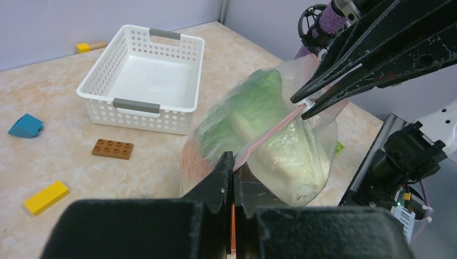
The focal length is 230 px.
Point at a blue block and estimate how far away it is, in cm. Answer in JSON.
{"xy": [27, 127], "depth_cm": 40.2}
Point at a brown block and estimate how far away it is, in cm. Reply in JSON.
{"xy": [108, 148], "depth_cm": 41.9}
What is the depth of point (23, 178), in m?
0.363
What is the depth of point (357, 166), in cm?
54.0
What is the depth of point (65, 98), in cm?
49.2
